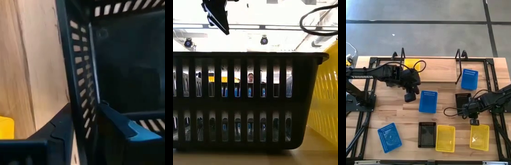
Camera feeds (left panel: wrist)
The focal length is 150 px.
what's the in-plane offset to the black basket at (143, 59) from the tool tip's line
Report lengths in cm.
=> right 5.0 cm and up 2.9 cm
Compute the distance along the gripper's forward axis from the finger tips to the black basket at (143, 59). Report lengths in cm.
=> 3.1 cm
